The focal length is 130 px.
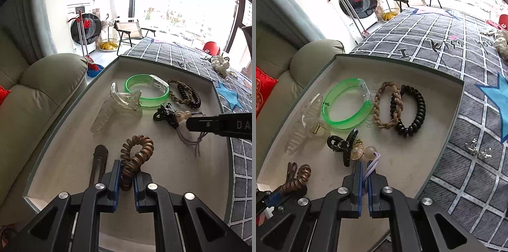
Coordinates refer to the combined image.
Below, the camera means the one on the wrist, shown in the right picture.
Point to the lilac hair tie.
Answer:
[371,167]

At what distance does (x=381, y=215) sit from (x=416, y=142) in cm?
8.4

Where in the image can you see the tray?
[453,113]

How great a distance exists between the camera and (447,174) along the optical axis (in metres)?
0.113

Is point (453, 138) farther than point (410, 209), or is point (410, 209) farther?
point (453, 138)

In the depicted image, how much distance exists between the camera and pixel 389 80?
168 millimetres

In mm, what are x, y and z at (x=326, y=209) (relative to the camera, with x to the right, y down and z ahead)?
(-29, 46, 54)

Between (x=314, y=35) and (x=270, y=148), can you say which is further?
(x=314, y=35)

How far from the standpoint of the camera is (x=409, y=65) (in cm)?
14.3

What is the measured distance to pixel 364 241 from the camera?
0.318 feet

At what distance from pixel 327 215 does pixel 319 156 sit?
4.64 inches

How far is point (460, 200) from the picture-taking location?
9.8cm

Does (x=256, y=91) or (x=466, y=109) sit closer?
(x=466, y=109)

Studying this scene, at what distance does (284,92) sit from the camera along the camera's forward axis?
0.416 meters

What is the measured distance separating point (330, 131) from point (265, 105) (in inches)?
25.47

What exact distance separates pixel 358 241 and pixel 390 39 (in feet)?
1.124

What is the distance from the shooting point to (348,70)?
19.7 centimetres

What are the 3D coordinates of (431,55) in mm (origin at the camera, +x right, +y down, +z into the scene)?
(88, -121, 185)

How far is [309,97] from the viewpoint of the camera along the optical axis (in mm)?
186
